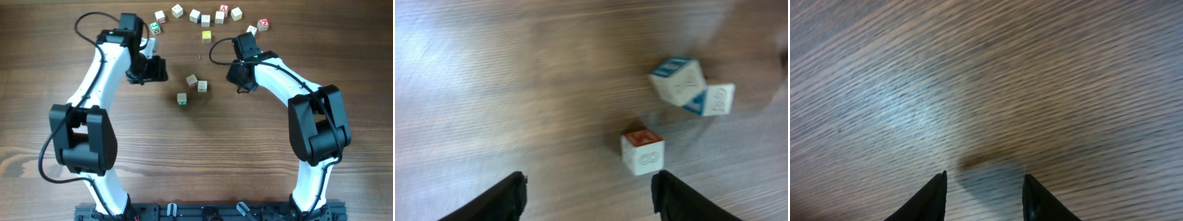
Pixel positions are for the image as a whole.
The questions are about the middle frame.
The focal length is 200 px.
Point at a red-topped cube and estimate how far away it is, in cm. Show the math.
Position in the image: (642, 150)
Opposite edges: (638, 130), (649, 172)
Span in pixels = √((649 - 638)² + (172 - 130)²) = 43 px
True span ≈ 4.2 cm
Depth = focal length · true span / span in pixels = 200 · 4.2 / 43 = 19.5 cm
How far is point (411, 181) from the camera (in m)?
0.164
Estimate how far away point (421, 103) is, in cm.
14.8
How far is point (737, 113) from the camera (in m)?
0.231
